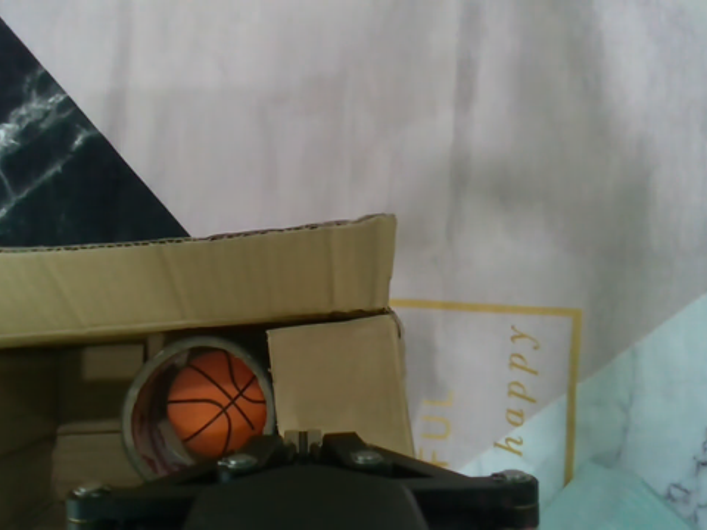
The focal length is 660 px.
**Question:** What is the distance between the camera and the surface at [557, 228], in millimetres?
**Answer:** 434 millimetres

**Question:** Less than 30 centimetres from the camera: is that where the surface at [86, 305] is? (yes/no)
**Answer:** Yes

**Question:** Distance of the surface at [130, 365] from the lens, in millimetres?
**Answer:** 401 millimetres

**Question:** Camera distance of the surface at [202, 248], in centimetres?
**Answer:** 24.5 centimetres

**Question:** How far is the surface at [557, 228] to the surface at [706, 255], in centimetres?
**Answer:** 9.4 centimetres

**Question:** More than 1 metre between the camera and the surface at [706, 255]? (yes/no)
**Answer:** No

